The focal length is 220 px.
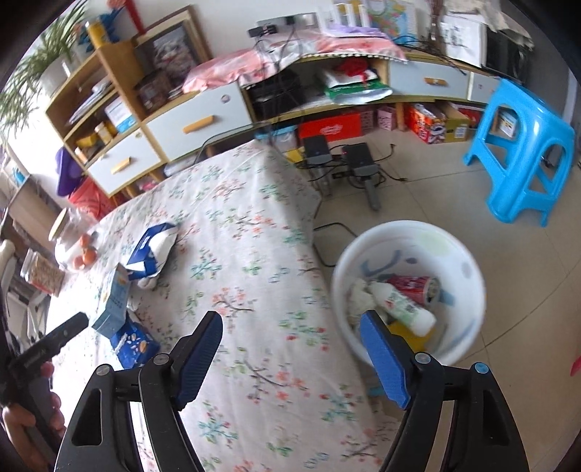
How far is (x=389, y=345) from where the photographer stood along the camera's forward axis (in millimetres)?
81

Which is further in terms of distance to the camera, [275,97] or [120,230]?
[275,97]

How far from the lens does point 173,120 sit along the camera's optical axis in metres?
0.609

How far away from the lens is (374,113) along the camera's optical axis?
2.765 feet

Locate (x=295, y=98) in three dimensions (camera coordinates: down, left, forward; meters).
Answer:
(-0.569, -0.012, 0.666)

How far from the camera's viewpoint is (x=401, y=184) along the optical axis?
0.693 m

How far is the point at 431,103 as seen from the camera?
2.359ft

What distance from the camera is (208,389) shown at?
196 millimetres

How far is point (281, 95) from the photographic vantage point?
0.638 m

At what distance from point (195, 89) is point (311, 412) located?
2.901 ft

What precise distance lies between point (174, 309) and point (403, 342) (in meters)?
0.270

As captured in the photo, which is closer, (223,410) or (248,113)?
(223,410)

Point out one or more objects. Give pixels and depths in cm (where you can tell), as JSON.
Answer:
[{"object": "white bottle", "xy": [403, 307], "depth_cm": 27.6}, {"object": "red can", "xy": [414, 285], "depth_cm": 29.5}, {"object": "white trash bin", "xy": [468, 261], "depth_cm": 21.0}, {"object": "blue plastic stool", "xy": [523, 153]}]

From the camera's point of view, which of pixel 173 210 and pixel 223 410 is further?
pixel 173 210

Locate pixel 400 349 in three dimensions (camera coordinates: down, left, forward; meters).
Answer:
(0.038, -0.044, 0.077)

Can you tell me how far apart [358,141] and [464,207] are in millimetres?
526

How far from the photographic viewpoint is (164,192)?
0.400 meters

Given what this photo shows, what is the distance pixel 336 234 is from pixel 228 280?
44.6 cm
